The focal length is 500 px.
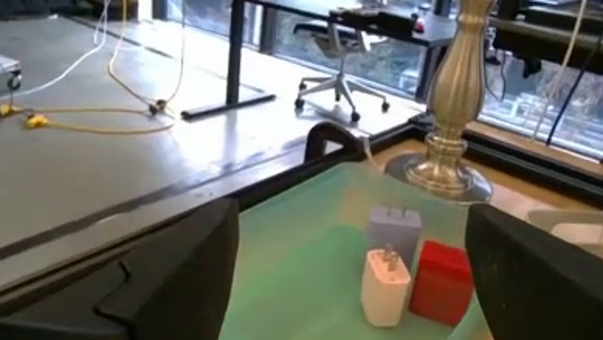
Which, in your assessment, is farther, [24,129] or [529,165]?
[24,129]

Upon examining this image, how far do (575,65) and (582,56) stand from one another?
25 millimetres

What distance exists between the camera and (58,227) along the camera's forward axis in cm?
188.5

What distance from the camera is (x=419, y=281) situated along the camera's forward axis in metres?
0.409

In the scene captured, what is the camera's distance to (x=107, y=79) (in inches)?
133.40

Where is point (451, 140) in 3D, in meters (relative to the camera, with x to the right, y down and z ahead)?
(0.168, -0.033, 0.558)

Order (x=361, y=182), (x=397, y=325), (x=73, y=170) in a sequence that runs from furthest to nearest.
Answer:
(x=73, y=170) → (x=361, y=182) → (x=397, y=325)

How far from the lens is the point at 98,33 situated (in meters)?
4.465

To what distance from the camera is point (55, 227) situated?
1884 millimetres

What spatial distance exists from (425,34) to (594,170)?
56.15 inches

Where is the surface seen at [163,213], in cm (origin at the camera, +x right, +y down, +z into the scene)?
(-56.0, 17.3, 205.2)

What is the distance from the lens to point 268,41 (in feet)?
13.722

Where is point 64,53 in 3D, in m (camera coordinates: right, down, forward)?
(-1.829, -0.897, 3.803)

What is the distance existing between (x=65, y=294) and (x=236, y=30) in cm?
307.9

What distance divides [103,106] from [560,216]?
294.7 centimetres

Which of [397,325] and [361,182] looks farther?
[361,182]

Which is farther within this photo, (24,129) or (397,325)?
(24,129)

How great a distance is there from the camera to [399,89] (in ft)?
11.448

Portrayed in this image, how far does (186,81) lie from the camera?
139.42 inches

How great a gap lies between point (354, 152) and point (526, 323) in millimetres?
585

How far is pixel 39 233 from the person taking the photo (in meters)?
1.846

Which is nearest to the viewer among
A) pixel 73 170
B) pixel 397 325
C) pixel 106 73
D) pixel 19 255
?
pixel 397 325

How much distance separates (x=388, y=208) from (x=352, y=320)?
0.344 ft
